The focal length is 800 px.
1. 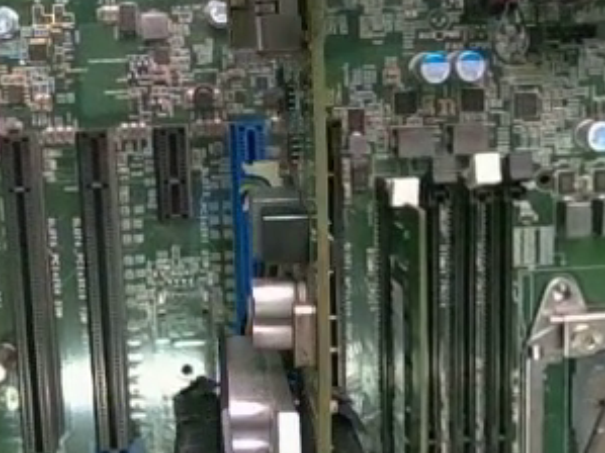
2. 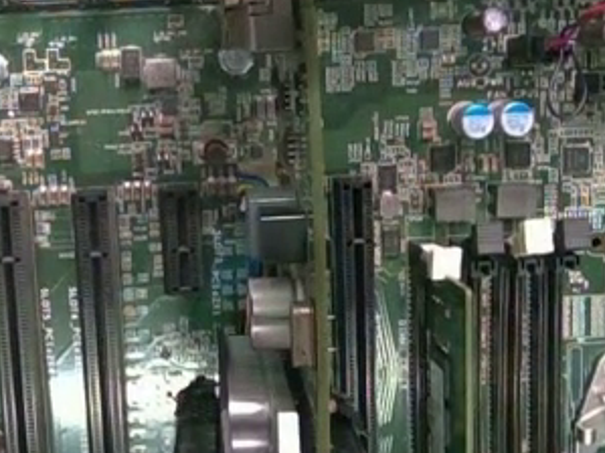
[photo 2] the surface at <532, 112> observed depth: 0.200 metres
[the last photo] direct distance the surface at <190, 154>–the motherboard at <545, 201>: 0.088 metres
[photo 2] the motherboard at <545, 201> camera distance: 0.204 metres
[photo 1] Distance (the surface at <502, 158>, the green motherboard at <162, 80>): 0.092 metres
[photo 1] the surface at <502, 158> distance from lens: 0.212 metres
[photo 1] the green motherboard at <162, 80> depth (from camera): 0.210 metres
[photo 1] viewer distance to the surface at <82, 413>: 0.223 metres
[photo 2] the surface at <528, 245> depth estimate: 0.186 metres
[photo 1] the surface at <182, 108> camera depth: 0.213 metres
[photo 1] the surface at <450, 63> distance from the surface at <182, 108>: 0.073 metres
